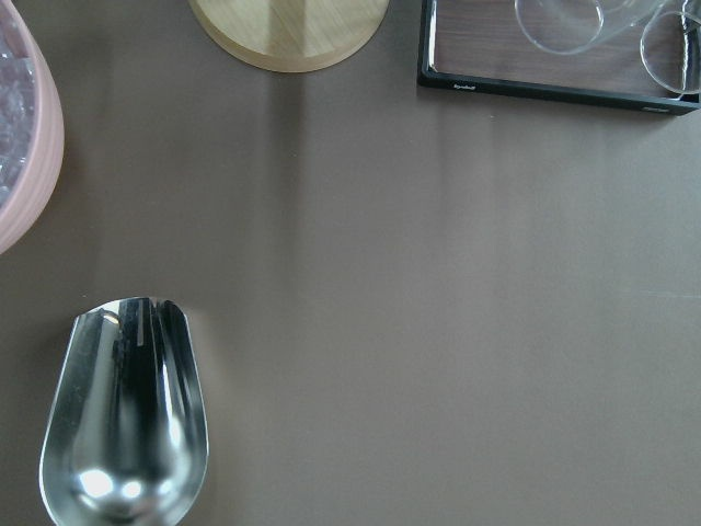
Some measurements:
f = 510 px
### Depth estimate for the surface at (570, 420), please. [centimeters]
Close to 35.5 centimeters.

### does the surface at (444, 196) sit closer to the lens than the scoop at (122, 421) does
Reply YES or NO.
NO

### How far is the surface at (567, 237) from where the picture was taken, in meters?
It's roughly 0.366 meters from the lens.

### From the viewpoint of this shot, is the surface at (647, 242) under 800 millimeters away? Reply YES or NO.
YES

